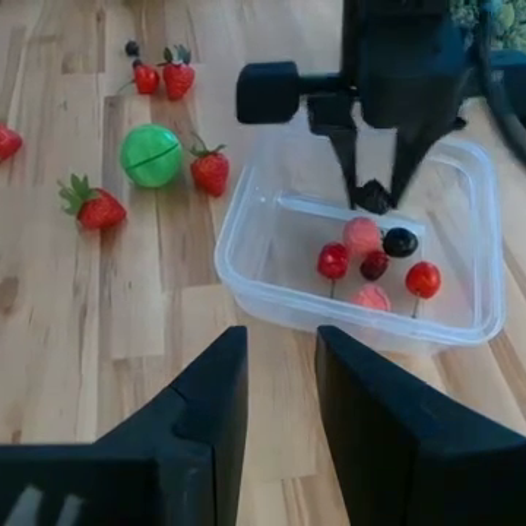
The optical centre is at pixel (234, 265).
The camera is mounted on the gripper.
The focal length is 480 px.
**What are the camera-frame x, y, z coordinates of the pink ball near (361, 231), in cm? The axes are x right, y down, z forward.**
(9.0, -2.6, 35.6)

